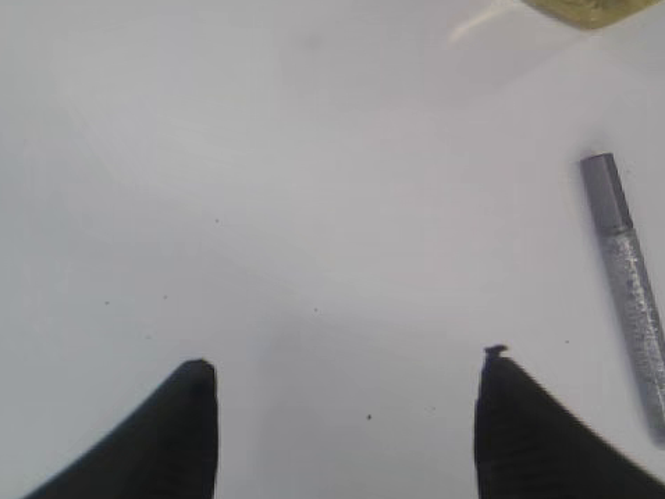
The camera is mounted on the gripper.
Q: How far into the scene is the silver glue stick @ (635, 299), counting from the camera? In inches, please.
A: The depth is 11.0 inches.
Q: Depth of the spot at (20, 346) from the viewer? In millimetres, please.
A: Approximately 253 millimetres.
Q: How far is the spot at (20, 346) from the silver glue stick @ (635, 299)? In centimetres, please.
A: I get 23.9 centimetres.
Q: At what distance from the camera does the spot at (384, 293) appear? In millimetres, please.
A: 272 millimetres, roughly.
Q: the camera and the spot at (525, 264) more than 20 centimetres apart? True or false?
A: True
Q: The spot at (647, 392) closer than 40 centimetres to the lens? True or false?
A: True
